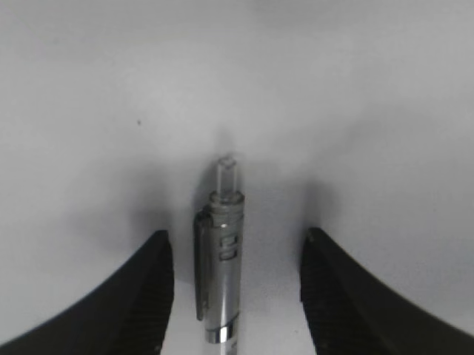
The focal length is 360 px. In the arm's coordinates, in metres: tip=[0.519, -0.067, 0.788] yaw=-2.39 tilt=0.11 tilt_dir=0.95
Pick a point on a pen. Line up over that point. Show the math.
Pen: pixel (223, 274)
Going straight down, the gripper lands at: (234, 239)
Gap right in the image ≈ -0.003 m
Gap up in the image ≈ -0.006 m
Image right, in the arm's axes = (cos(yaw), sin(yaw)) = (cos(-2.39), sin(-2.39)) = (-0.731, -0.683)
Image up, in the arm's axes = (-sin(yaw), cos(yaw)) = (0.683, -0.731)
Move = gap right · image right + gap up · image up = -0.003 · (-0.731, -0.683) + (-0.006) · (0.683, -0.731) = (-0.002, 0.006) m
Goal = tip + move = (0.519, -0.067) + (-0.002, 0.006) = (0.517, -0.061) m
Length of the move = √((-0.002)² + 0.006²) = 0.006 m
Lined up before moving (within 0.02 m)? 0.006 < 0.02, so yes
